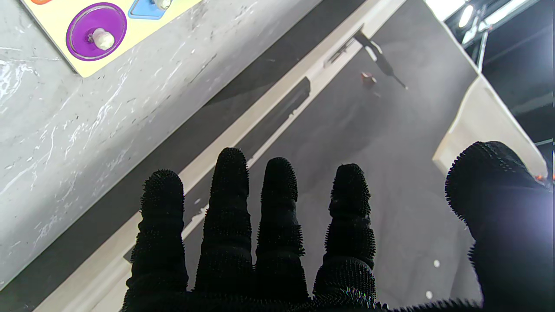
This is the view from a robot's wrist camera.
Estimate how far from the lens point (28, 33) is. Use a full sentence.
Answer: Point (28, 33) has a depth from the camera of 5.6 inches.
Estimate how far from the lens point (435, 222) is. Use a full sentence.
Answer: Point (435, 222) has a depth from the camera of 29.0 inches.
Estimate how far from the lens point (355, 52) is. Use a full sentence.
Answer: Point (355, 52) has a depth from the camera of 29.3 inches.
